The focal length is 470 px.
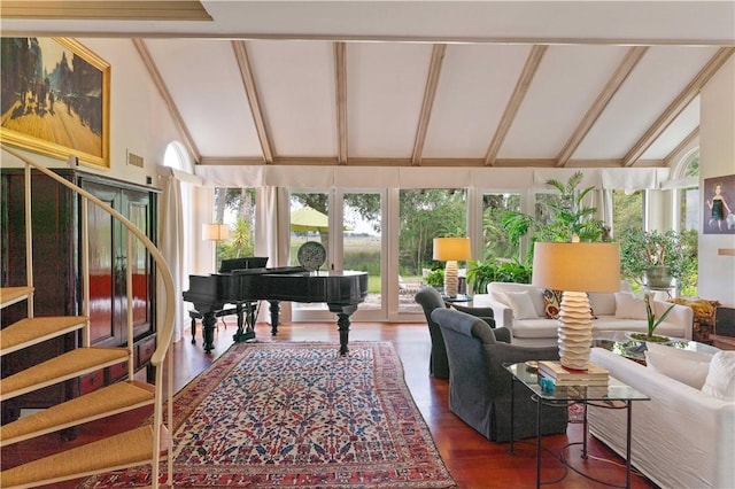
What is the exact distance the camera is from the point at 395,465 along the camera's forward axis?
9.42ft

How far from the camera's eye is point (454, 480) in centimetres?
269

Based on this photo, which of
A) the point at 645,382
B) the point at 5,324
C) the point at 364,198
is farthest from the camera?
the point at 364,198

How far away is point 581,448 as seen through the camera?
315 centimetres

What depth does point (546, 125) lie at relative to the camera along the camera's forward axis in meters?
6.81

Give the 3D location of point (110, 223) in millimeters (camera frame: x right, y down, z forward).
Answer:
(-2066, -171, 3748)

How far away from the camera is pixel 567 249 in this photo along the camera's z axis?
2.61 m

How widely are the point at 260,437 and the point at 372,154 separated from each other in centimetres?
509

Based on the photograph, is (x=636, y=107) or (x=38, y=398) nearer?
(x=38, y=398)

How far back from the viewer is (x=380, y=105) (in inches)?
250

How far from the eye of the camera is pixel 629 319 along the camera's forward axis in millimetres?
5398

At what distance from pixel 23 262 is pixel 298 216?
4587 millimetres

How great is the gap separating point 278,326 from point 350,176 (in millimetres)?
2599

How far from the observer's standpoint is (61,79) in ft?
13.0

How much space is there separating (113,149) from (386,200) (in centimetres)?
411

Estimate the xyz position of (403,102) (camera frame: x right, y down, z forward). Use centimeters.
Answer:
(49, -192, 631)

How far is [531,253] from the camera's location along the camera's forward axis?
24.3 feet

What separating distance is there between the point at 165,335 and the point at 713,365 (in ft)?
8.95

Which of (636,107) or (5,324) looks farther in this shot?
(636,107)

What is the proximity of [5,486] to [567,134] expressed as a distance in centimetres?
730

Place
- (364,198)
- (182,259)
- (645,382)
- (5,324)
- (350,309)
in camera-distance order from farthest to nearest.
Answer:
(364,198), (182,259), (350,309), (5,324), (645,382)

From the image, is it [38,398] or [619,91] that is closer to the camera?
[38,398]

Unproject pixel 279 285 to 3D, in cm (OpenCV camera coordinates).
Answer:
(-99, 46, 524)
